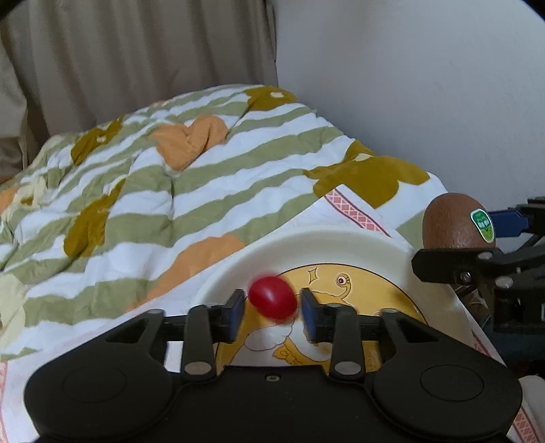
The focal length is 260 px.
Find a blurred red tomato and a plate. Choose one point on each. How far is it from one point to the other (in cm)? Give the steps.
Blurred red tomato: pixel (273, 297), depth: about 15.0 cm
Plate: pixel (307, 242), depth: about 19.0 cm
Difference across the image: about 4.1 cm
Depth difference = 19.0 - 15.0 = 4.0 cm
Total distance = sqrt(difference across the image^2 + depth difference^2) = sqrt(4.1^2 + 4.0^2) = 5.7 cm
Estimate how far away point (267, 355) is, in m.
0.161
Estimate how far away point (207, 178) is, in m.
0.575
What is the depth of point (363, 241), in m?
0.187
